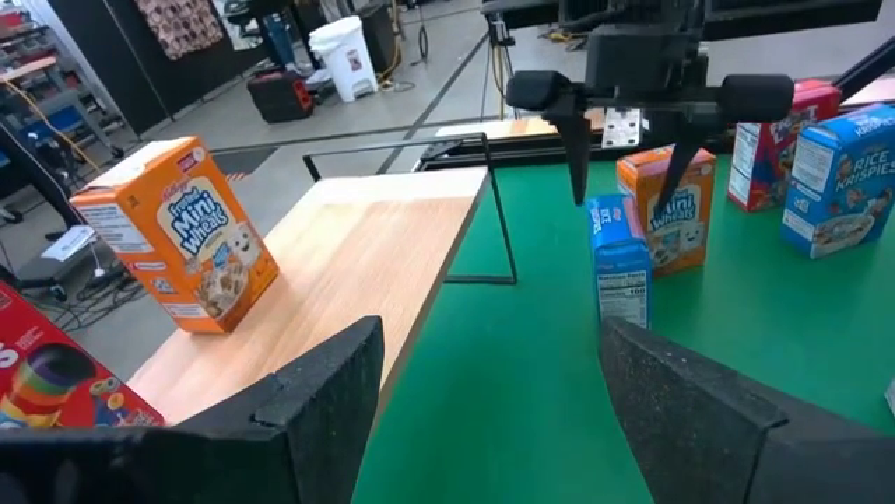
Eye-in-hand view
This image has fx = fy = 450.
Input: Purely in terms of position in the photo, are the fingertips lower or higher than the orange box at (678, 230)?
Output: The fingertips are lower in the photo.
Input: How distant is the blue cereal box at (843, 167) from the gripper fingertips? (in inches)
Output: The gap is 16.6 in.
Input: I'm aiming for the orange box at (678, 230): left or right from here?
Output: For the orange box at (678, 230), it's right.
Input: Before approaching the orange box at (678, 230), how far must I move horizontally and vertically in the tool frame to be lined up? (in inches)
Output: Move 8.1 in to the right and 2.7 in down.
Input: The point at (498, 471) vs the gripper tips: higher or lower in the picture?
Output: In the picture, the point at (498, 471) appears lower than the gripper tips.
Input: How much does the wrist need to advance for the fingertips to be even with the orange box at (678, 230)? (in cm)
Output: 31.6 cm along the approach axis.
